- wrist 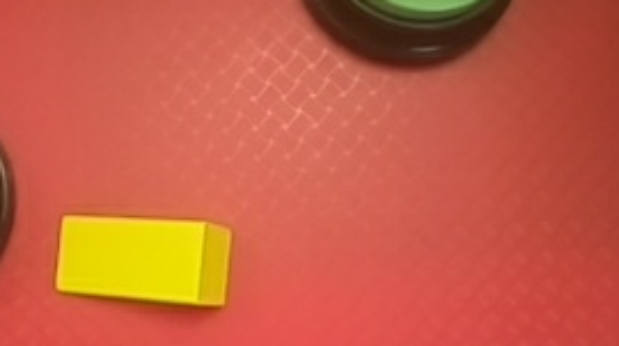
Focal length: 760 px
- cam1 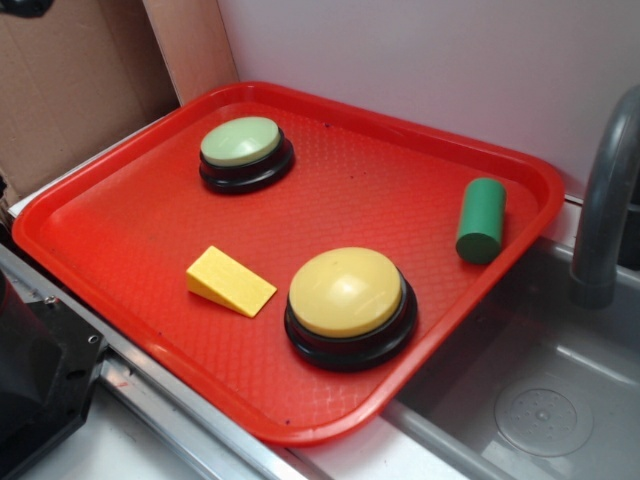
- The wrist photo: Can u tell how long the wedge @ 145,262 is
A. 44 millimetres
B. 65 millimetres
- B
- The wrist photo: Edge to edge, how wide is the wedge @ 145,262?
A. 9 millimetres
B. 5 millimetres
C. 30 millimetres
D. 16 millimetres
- C
